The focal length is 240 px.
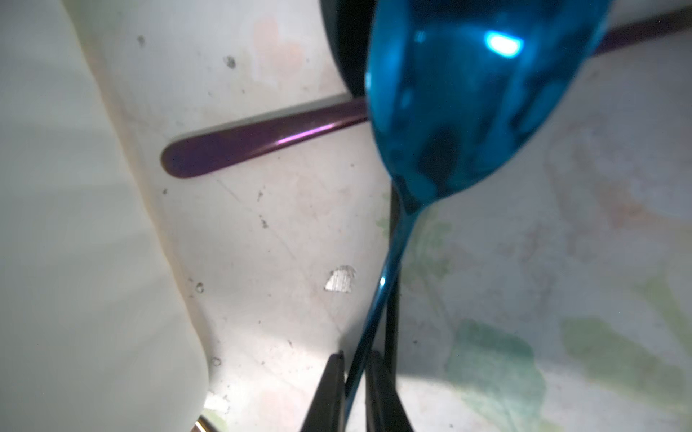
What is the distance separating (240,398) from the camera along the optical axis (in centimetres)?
11.1

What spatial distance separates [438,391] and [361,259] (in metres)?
0.06

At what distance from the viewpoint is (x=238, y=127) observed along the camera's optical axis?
74 mm

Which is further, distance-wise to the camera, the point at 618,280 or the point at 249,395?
the point at 249,395

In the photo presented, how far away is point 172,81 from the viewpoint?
75 millimetres

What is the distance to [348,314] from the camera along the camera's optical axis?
0.09 m

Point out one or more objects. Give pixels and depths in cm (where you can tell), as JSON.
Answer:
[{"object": "box", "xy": [75, 224]}, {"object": "purple handle", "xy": [262, 141], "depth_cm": 7.5}, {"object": "blue spoon", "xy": [468, 104]}]

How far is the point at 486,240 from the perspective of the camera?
0.07 m

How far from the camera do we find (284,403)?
10.8 centimetres

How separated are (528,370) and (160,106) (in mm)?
148

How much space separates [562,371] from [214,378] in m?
0.14

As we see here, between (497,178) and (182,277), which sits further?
(182,277)

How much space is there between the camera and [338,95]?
0.07 metres

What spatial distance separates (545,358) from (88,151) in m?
0.16

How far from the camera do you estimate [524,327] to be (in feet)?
0.26

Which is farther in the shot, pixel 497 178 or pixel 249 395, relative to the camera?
pixel 249 395

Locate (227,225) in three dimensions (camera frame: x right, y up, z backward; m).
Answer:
(-0.043, -0.001, -0.087)

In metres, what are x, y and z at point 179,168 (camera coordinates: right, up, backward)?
(-0.056, 0.016, -0.081)
